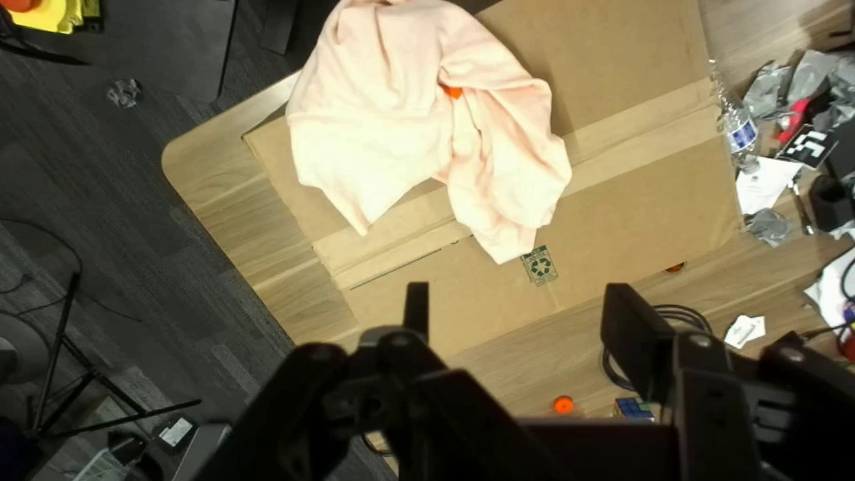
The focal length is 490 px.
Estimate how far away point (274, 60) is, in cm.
140.3
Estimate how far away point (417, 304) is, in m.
0.15
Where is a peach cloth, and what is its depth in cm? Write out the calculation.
Location: (387, 120)
Edge pixels: (303, 67), (561, 196)
Size in pixels = √((561 - 303)² + (196 - 67)²) = 288 px
Physical size ≈ 28.6 cm
Depth = focal length × physical size / size in pixels = 490 × 28.6 / 288 = 48.7 cm
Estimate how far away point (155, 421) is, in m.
2.00
